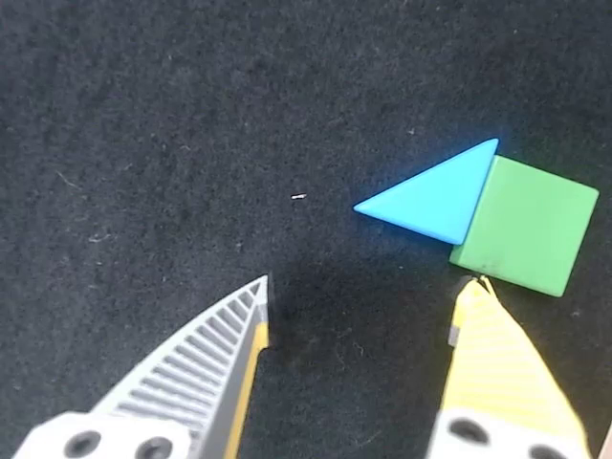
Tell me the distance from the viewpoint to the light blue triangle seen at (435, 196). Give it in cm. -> About 12.8 cm.
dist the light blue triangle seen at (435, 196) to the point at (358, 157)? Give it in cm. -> About 2.6 cm.
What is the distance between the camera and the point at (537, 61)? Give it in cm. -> About 13.6 cm.
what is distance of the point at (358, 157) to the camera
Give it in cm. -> About 13.5 cm.
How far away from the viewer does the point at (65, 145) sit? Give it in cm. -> About 12.9 cm.
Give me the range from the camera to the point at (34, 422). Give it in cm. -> About 13.5 cm.
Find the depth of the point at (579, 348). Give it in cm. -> About 14.3 cm.
